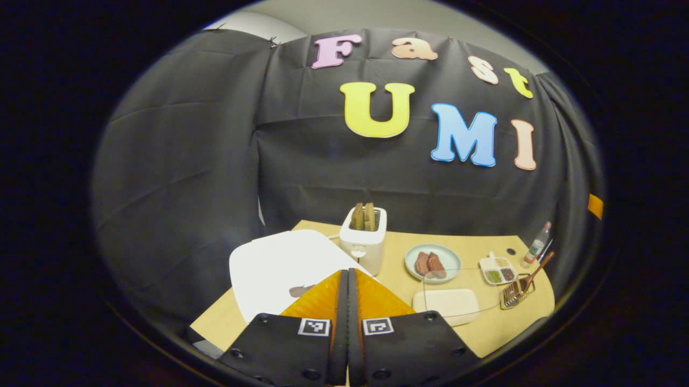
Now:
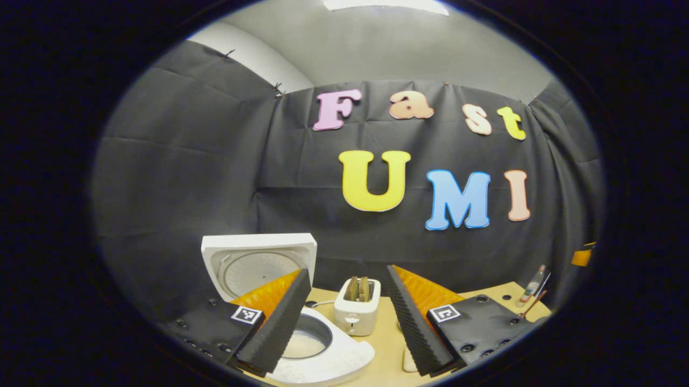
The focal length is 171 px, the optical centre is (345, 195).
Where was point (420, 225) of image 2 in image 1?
[425, 155]
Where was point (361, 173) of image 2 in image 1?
[364, 101]
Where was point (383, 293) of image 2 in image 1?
[389, 226]
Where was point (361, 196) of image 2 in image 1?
[365, 123]
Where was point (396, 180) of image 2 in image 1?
[401, 108]
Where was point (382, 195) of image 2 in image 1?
[386, 122]
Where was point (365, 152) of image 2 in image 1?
[367, 83]
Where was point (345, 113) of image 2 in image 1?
[345, 52]
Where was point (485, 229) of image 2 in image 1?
[491, 169]
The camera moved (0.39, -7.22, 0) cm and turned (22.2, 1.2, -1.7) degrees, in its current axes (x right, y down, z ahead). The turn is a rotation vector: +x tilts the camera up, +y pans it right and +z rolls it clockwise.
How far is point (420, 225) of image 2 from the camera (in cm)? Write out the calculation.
Match in image 1: (425, 155)
Lens distortion: too large to triangulate
Depth: about 75.8 cm
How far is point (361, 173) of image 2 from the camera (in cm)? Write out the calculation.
Match in image 1: (364, 101)
Lens distortion: too large to triangulate
Depth: about 85.4 cm
